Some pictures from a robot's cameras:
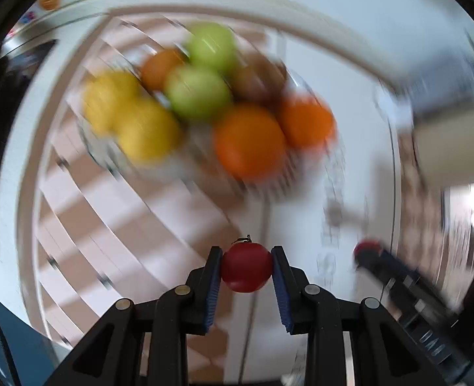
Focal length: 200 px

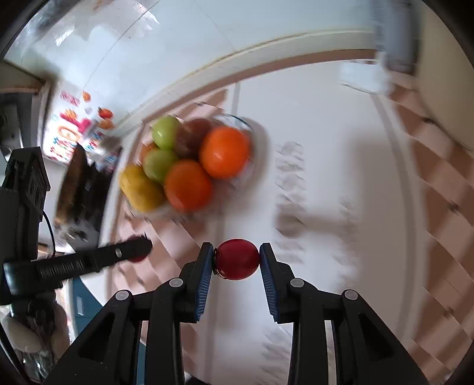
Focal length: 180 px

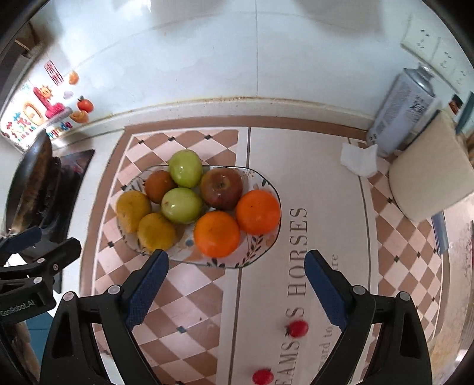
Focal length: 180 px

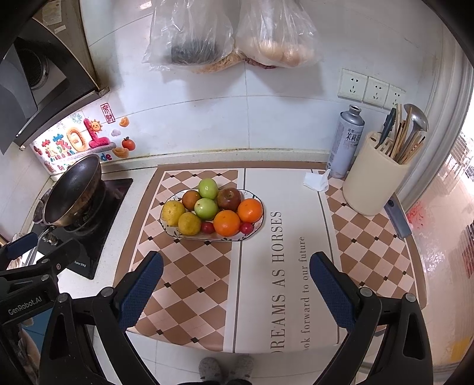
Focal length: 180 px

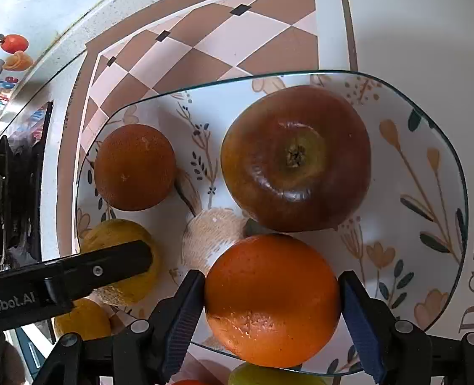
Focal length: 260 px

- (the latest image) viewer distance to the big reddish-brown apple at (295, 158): 3 inches.
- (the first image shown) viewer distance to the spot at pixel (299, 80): 9 inches.
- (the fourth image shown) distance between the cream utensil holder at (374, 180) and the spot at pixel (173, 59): 21 inches.
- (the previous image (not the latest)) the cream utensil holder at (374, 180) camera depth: 14 inches.
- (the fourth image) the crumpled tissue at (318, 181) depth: 21 inches.
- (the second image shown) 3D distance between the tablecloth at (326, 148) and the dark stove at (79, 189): 24 inches.
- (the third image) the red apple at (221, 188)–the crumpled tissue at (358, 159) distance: 11 inches.
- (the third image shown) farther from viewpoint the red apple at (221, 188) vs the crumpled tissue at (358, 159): The crumpled tissue.
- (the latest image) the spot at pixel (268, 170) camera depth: 4 inches.
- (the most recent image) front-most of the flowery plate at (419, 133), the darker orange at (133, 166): The flowery plate.
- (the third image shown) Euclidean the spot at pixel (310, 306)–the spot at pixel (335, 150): 12 inches.
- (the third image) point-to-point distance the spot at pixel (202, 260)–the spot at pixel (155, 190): 5 inches.
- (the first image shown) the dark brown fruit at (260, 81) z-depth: 6 inches.
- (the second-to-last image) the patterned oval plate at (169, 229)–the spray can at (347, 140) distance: 21 inches.
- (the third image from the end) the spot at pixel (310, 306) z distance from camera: 9 inches.
